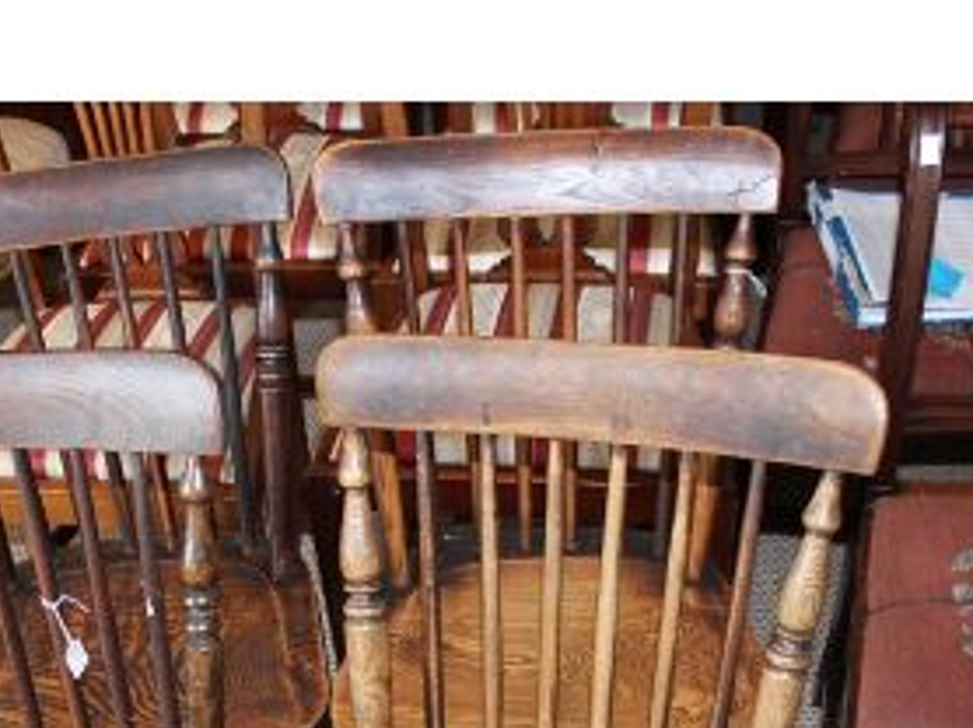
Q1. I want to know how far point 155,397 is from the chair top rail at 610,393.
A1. approximately 0.33 meters

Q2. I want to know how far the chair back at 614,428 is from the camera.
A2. approximately 1.55 meters

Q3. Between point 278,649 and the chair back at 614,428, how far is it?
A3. approximately 0.55 meters

